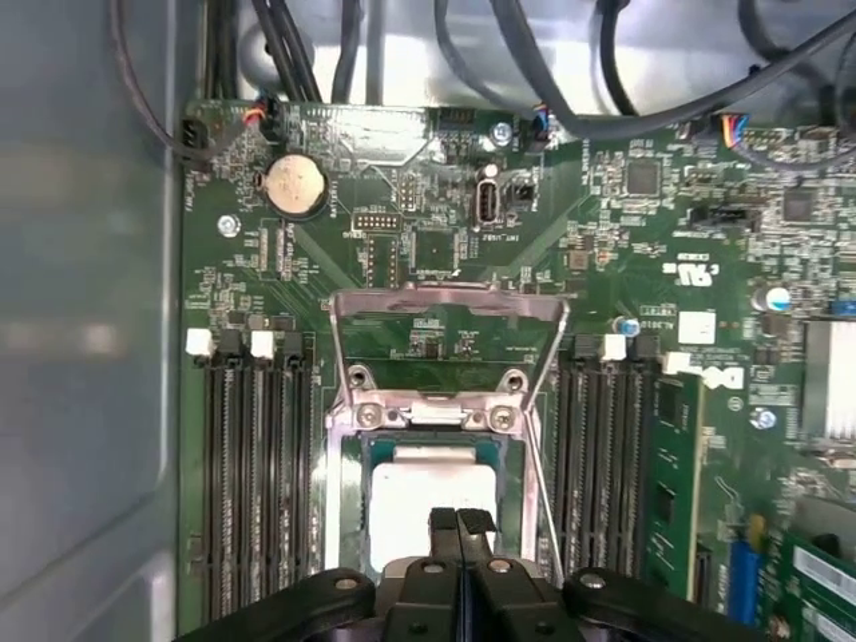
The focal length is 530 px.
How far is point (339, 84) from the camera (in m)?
0.199
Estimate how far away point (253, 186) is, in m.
0.186
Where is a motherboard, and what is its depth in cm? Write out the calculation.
Position in the image: (586, 341)
Edge pixels: (182, 367), (845, 374)
Apparent span = √((845 - 182)² + (374 - 367)²) = 663 px
True span ≈ 23.5 cm
Distance = focal length · true span / apparent span = 530 · 23.5 / 663 = 18.8 cm
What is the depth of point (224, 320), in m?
0.188
